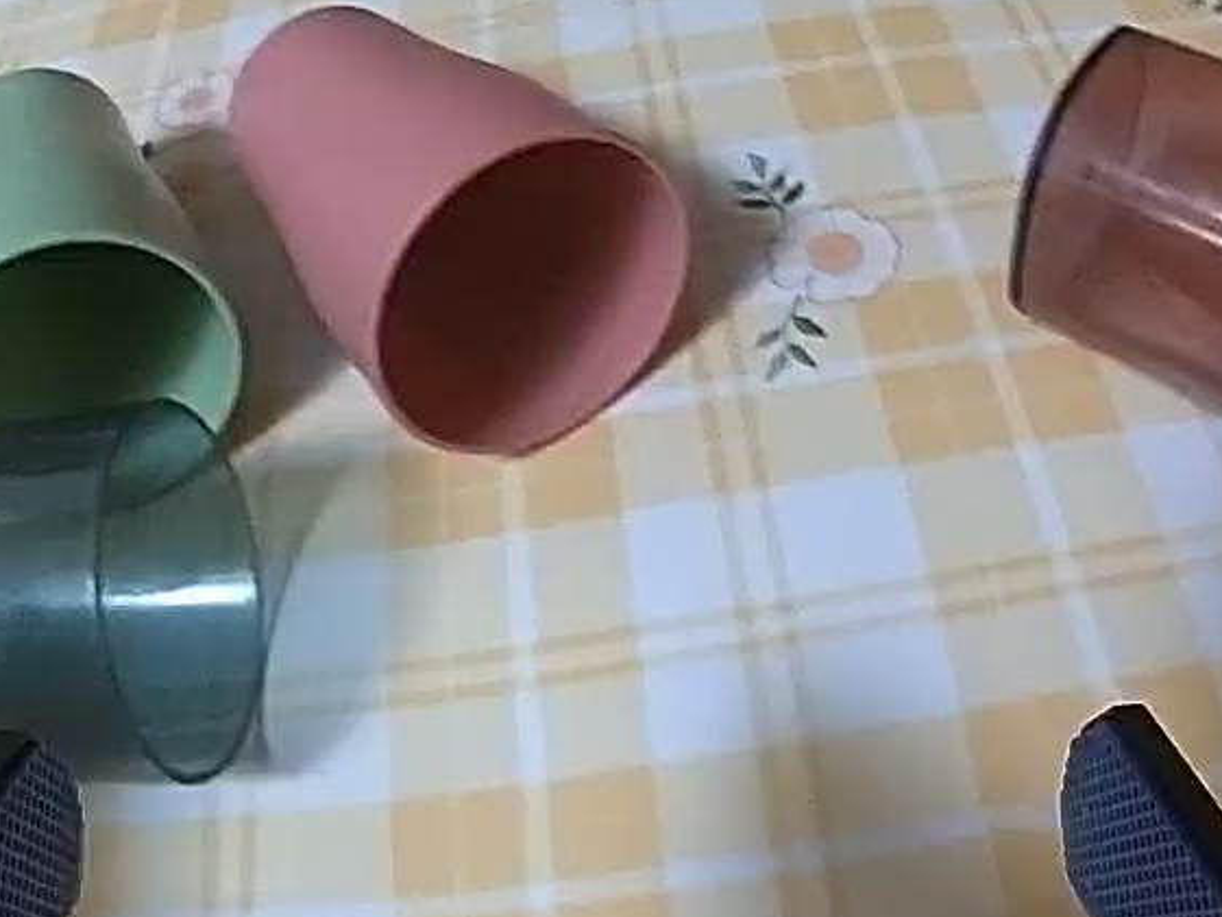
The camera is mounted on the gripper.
<question>Dragging a cursor across the photo from the right edge to the left edge, which would it pass first, the pink cup at 491,249 or the green cup at 66,297?</question>
<answer>the pink cup</answer>
<question>Keeping the green cup at 66,297 visible while masking the pink cup at 491,249, from which side of the image should a card slide in: right or left?</question>
<answer>right</answer>
